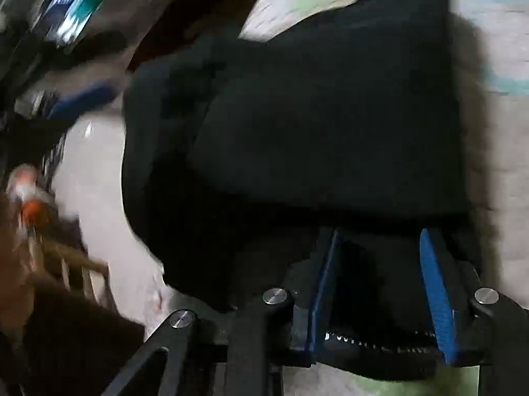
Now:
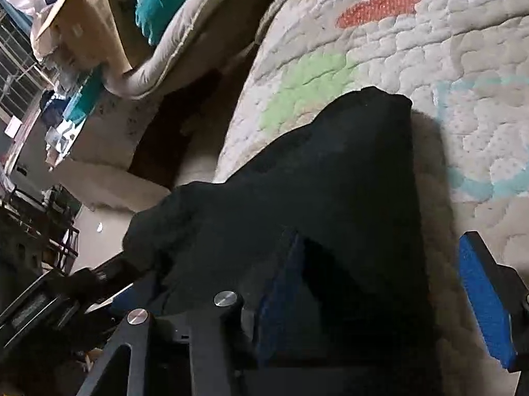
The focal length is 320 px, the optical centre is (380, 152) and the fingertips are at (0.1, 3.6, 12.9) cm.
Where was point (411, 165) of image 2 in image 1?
[445, 50]
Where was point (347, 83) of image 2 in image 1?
out of view
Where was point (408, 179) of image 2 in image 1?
[442, 60]
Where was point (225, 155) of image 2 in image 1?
[248, 33]
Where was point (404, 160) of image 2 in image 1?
[439, 44]
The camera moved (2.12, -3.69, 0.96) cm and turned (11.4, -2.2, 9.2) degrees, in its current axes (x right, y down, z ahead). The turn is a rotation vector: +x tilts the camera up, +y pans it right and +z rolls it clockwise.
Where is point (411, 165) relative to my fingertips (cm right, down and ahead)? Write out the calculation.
In image 1: (445, 50)
Lens distortion: too large to triangulate
Depth by eye ≈ 18.1 cm
Right of the camera = (x - centre x) · depth / focal length = (411 - 380) · 18.1 / 320 = 1.8 cm
Down from the camera = (y - centre y) · depth / focal length = (165 - 152) · 18.1 / 320 = 0.7 cm
From the fingertips = (right, down, depth) - fingertips = (1.8, 0.7, 18.1) - (0.1, 3.6, 12.9) = (1.7, -2.9, 5.2) cm
Would the fingertips close on that exact spot? no
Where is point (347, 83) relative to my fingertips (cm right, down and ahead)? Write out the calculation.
In image 1: out of view, so can't triangulate
Depth by eye ≈ 25.4 cm
Right of the camera = (x - centre x) · depth / focal length = (347 - 380) · 25.4 / 320 = -2.6 cm
Down from the camera = (y - centre y) · depth / focal length = (83 - 152) · 25.4 / 320 = -5.5 cm
From the fingertips = (right, down, depth) - fingertips = (-2.6, -5.5, 25.4) - (0.1, 3.6, 12.9) = (-2.7, -9.1, 12.5) cm
Would the fingertips close on that exact spot? no
